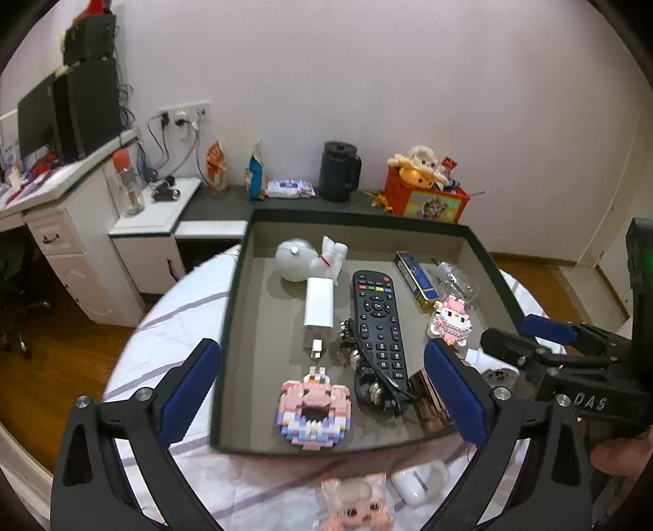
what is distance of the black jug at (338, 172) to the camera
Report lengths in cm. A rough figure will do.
91cm
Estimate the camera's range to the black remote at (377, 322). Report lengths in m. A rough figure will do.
0.22m
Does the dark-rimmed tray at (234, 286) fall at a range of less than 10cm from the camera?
nope
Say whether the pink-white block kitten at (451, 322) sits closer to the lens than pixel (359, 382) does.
nope
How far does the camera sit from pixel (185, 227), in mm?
802mm
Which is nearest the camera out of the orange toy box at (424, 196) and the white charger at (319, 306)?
the white charger
